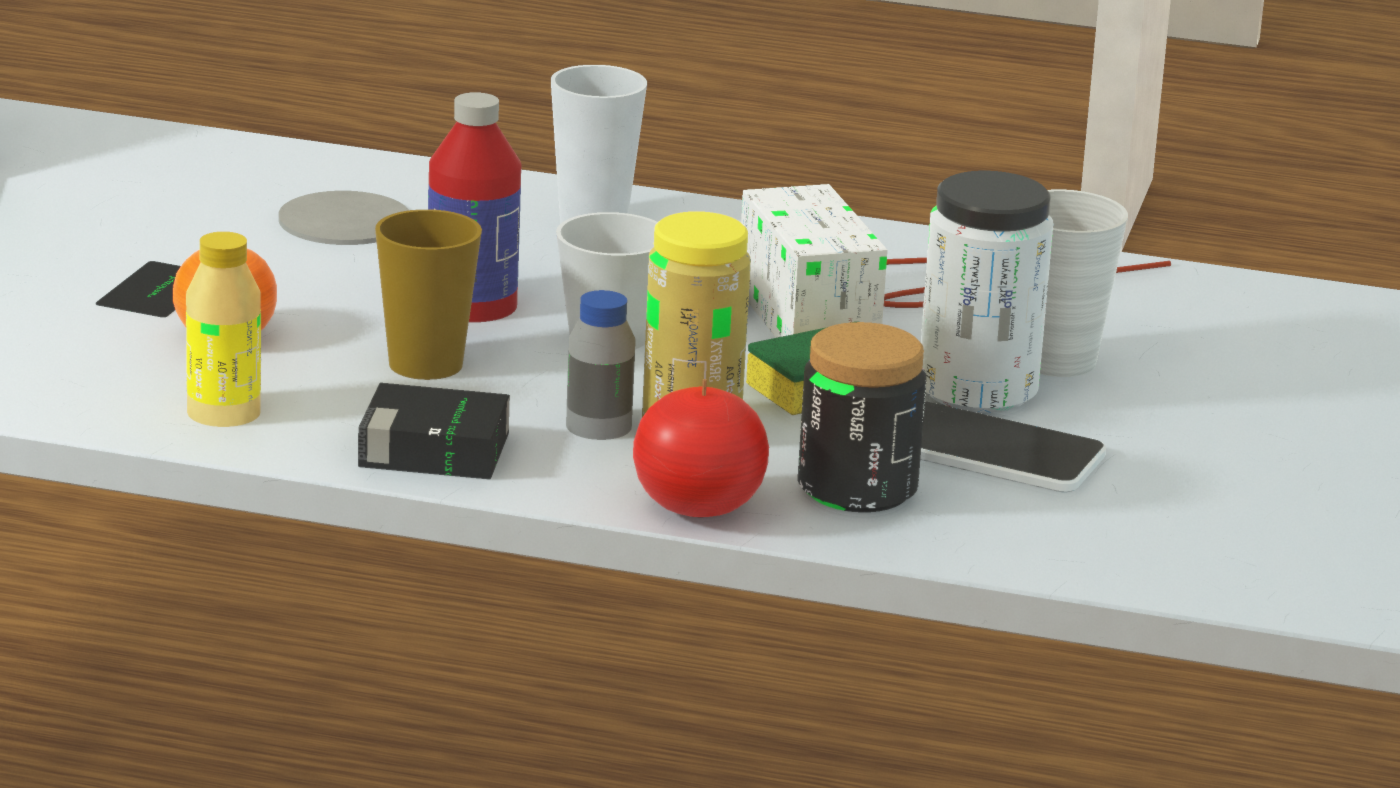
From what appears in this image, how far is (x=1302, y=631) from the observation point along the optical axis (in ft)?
7.672

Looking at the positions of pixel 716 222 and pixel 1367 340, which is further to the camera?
pixel 1367 340

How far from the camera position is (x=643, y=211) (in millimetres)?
2901

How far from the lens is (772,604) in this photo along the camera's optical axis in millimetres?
3669

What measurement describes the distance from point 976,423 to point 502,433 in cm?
31.2

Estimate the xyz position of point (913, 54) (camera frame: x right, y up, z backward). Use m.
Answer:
(0.276, 0.439, -5.096)

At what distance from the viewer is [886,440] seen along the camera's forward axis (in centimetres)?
243.3

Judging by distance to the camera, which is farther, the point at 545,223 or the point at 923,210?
the point at 923,210

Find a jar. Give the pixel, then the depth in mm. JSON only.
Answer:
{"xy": [696, 305], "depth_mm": 2487}

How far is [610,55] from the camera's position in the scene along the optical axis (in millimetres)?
5037

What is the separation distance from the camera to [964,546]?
95.31 inches

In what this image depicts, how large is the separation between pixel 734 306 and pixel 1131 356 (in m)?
0.341

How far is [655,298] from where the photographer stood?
250.2cm

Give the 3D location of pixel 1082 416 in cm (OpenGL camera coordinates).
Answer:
(25.3, -1.5, -260.5)

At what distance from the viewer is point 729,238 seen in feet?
8.156

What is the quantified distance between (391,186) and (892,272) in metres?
0.387

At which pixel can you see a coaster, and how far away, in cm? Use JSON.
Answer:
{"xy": [337, 216], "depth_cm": 285.4}

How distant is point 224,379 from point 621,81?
18.67 inches

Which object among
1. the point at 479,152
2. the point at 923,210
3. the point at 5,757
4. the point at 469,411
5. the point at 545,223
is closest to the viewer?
the point at 469,411
